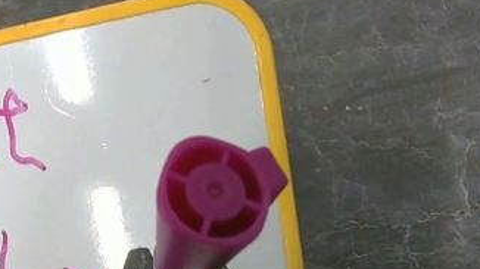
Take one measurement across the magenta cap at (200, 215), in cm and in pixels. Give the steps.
True size ≈ 1.2 cm
Edges: (158, 208), (262, 226)
Size in the image = √((262 − 158)² + (226 − 208)²) = 106 px
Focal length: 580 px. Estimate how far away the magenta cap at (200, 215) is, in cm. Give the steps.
Distance from the camera = focal length × true size ÷ size in the image = 580 × 1.2 ÷ 106 = 6.6 cm
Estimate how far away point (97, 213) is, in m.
0.22
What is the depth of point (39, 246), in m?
0.23
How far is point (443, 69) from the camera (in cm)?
34.5
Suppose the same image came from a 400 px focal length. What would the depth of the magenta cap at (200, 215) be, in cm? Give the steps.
Distance from the camera = focal length × true size ÷ size in the image = 400 × 1.2 ÷ 106 = 4.5 cm
